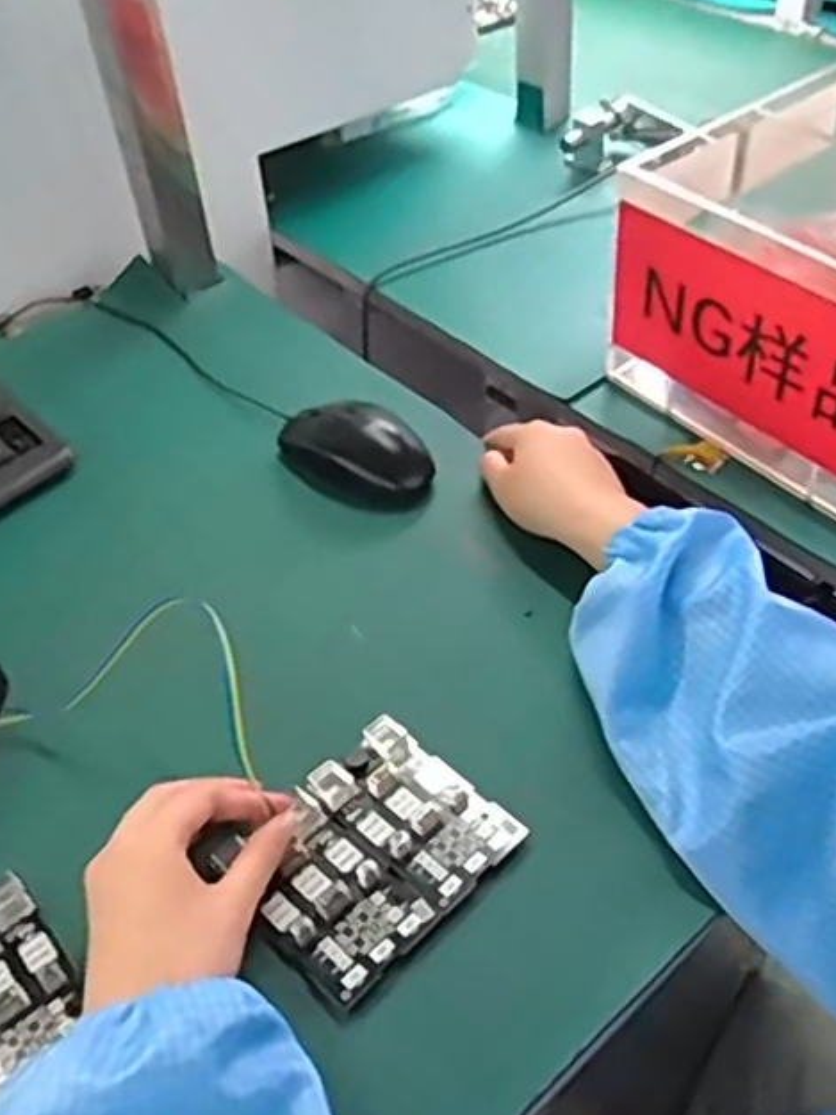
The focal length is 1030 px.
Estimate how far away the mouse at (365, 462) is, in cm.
67.2
